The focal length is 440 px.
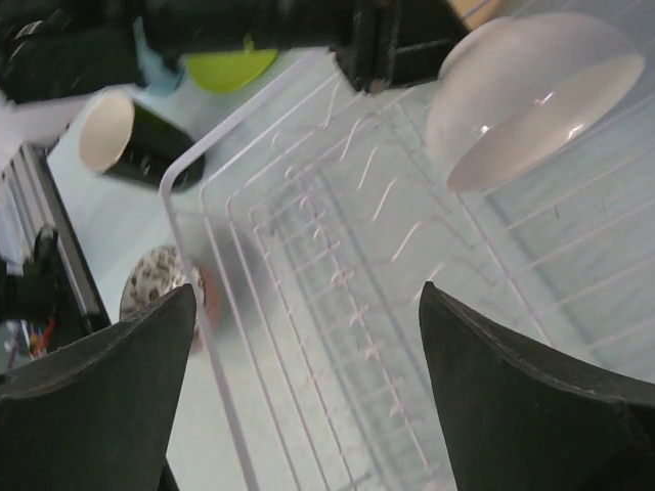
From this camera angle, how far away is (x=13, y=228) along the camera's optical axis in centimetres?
68.0

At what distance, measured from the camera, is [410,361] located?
13.70 inches

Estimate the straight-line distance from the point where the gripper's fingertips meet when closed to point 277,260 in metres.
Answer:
0.280

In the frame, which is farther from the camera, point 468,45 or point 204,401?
point 204,401

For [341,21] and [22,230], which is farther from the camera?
[22,230]

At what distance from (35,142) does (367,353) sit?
27.39 inches

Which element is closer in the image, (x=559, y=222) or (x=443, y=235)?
(x=559, y=222)

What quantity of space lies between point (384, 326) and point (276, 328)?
0.106 m

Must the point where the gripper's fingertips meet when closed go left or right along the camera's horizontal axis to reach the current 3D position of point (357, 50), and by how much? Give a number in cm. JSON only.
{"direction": "right", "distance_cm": 2.4}

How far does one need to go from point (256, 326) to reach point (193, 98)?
0.297m

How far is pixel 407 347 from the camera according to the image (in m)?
0.351

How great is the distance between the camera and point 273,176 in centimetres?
45.0

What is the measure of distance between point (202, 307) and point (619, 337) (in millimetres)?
322

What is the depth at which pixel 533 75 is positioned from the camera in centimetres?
22.4

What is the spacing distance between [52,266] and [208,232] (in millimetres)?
272

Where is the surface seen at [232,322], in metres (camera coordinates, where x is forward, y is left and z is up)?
(0.438, 0.095, -0.077)

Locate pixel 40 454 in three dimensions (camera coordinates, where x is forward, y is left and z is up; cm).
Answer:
(6.1, 4.1, -3.0)

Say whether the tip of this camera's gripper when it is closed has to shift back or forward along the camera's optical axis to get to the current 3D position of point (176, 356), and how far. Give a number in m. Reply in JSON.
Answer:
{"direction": "back", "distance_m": 0.025}

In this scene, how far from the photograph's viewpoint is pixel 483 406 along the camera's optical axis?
0.313ft

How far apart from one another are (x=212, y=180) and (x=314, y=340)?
22.0 centimetres

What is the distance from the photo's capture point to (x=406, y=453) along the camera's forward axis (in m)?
0.335

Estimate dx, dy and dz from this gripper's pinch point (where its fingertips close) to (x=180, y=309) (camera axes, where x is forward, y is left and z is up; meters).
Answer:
(-0.021, 0.036, -0.002)

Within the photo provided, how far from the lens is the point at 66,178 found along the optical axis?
2.103ft

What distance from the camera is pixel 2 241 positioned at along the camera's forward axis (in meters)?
0.689

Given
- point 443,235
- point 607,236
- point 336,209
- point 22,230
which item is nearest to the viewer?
point 607,236

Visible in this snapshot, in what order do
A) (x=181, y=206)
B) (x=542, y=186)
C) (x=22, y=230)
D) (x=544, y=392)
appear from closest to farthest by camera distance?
(x=544, y=392)
(x=542, y=186)
(x=181, y=206)
(x=22, y=230)

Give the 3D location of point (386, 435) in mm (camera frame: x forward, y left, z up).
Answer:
(345, -46, -148)
